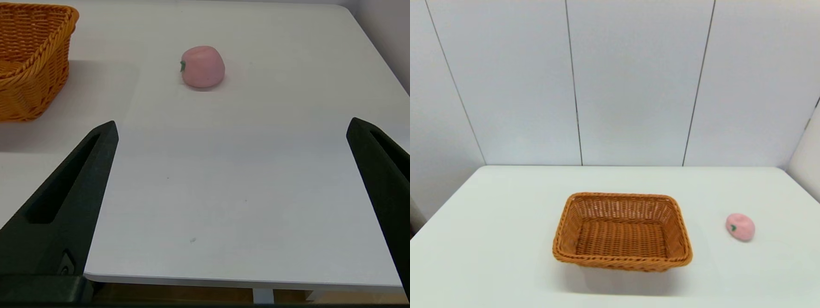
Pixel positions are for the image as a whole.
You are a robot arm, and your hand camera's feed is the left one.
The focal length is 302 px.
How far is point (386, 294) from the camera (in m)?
0.26
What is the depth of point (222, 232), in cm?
26.7
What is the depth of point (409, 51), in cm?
45.0
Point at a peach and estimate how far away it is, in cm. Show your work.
Pixel: (203, 67)
Edge pixels: (180, 70), (224, 64)
Size in the image = sqrt((224 - 180)**2 + (70 - 64)**2) = 44 px
Physical size ~ 6.1 cm
Distance = focal length * physical size / size in the image = 302 * 6.1 / 44 = 41.9 cm
